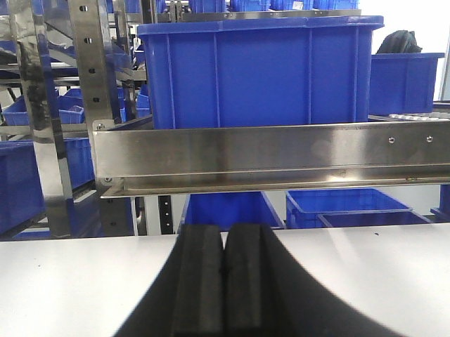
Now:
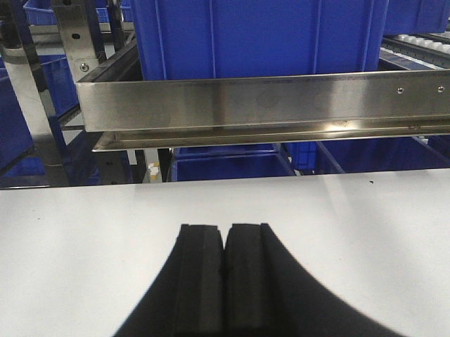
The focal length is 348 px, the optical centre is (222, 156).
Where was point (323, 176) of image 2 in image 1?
[328, 229]
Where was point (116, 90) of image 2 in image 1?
[128, 138]
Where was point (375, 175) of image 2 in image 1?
[380, 228]
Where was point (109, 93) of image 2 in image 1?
[122, 140]
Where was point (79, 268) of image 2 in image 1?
[77, 309]
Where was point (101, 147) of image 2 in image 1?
[110, 194]
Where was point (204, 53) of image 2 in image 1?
[209, 105]
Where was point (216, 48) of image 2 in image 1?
[220, 101]
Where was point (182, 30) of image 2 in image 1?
[190, 85]
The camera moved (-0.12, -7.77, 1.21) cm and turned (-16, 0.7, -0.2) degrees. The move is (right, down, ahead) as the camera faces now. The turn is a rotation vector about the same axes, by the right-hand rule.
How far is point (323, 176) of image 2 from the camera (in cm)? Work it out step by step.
In image 1: (328, 229)
Lens distortion: small
With the camera's turn undone = (328, 229) rotated by (16, -0.7, 0.2) degrees = (321, 131)
Parallax in y = 131 - 176 = -45 px
Pixels from centre = 131 - 156 = -25 px
Depth = (focal length * move down - pixels from centre * move ahead) / parallax = (348 * (-7.77) - (-25) * 1.21) / (-45) = (-2703.96 - (-30.25)) / (-45) = -2673.71 / (-45) = 59.4 cm
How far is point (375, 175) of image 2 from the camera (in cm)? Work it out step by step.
In image 1: (380, 228)
Lens distortion: small
With the camera's turn undone = (380, 228) rotated by (16, -0.7, 0.2) degrees = (372, 130)
Parallax in y = 130 - 175 = -45 px
Pixels from centre = 130 - 156 = -26 px
Depth = (focal length * move down - pixels from centre * move ahead) / parallax = (348 * (-7.77) - (-26) * 1.21) / (-45) = (-2703.96 - (-31.46)) / (-45) = -2672.5 / (-45) = 59.4 cm
